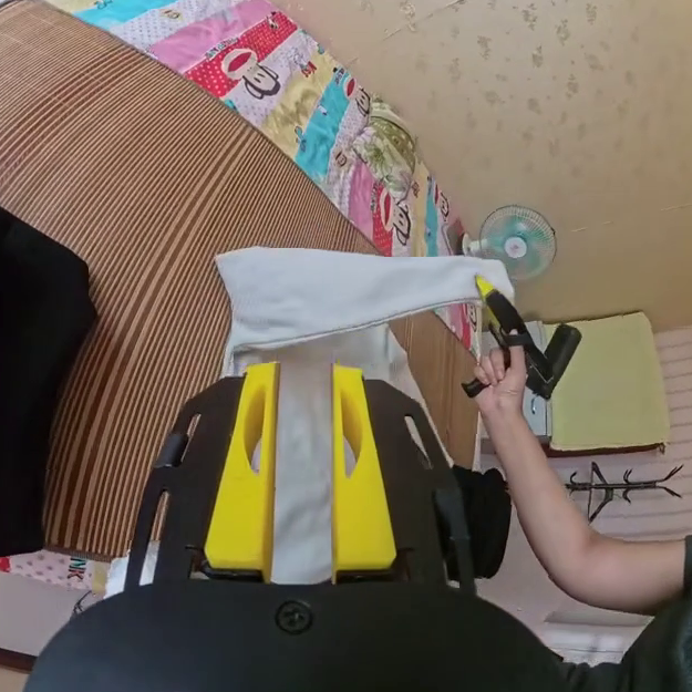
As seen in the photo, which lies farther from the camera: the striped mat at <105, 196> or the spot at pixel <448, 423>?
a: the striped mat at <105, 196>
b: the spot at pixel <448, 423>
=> b
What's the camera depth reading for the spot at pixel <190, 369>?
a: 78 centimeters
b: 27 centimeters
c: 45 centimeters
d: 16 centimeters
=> c
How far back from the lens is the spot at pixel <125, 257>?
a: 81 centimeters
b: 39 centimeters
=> b
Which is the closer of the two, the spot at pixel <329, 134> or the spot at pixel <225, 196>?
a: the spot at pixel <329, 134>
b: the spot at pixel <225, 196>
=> b
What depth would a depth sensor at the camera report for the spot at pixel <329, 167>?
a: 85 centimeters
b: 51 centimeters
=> a
